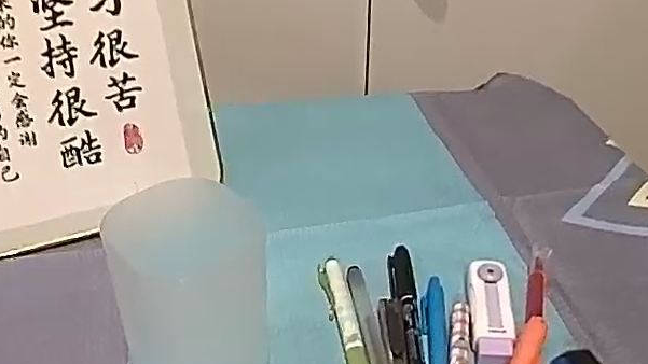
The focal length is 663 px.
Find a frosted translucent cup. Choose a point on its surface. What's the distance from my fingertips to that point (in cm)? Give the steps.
Where the fingertips would meet: at (272, 340), depth ≈ 13.1 cm
Frosted translucent cup: at (188, 300), depth ≈ 27.4 cm
Forward = object depth − fingertip depth = 27.4 − 13.1 = 14.3 cm
Right of the fingertips ≈ -3.6 cm
Down from the fingertips ≈ 2.1 cm
Straight-line distance = √(forward² + right² + down²) = √(14.3² + (-3.6)² + 2.1²) = 14.9 cm
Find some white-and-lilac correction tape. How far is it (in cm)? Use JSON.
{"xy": [489, 313], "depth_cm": 35.4}
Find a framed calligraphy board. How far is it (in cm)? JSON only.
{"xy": [56, 64], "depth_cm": 42.0}
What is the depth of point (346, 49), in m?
0.777
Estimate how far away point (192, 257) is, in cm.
28.5
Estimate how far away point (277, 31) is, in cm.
75.8
